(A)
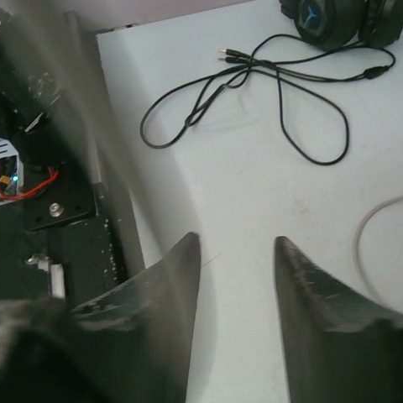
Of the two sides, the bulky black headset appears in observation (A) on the right.
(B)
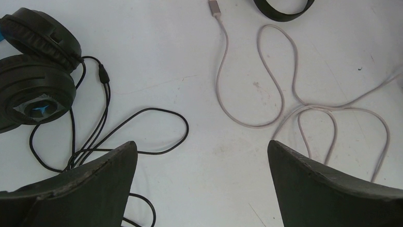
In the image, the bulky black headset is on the left.
